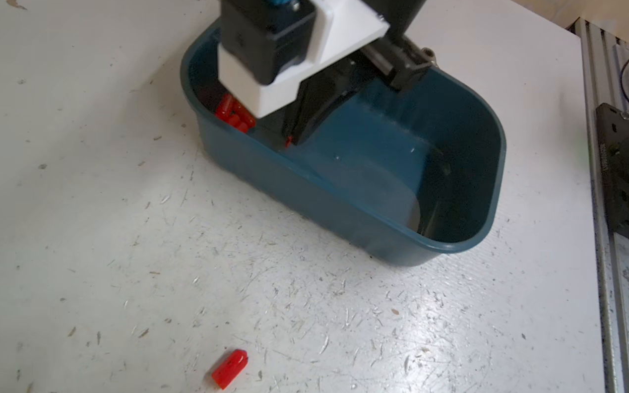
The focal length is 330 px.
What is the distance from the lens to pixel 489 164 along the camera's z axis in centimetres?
27.9

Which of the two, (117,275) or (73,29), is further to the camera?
(73,29)

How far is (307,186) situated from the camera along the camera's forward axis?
232 millimetres

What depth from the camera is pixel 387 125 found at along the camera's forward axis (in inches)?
13.49

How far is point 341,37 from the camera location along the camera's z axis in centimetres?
19.0

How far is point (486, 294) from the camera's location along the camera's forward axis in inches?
11.00

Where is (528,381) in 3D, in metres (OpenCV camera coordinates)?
(0.169, 0.137, 0.251)

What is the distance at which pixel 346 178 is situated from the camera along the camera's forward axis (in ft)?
0.986

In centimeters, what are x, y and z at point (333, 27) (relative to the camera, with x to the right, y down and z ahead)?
(1.0, -8.5, 18.9)

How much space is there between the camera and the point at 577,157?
0.404m

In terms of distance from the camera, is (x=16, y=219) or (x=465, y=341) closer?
(x=16, y=219)

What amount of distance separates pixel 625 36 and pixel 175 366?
81.1 cm

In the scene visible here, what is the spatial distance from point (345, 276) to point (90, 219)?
18.8cm

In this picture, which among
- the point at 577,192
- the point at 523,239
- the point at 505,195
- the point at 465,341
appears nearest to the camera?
the point at 465,341

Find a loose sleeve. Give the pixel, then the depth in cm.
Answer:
(228,369), 20.0 cm

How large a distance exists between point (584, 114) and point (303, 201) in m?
0.430

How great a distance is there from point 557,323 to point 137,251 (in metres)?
0.348

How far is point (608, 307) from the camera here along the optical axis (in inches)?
11.94
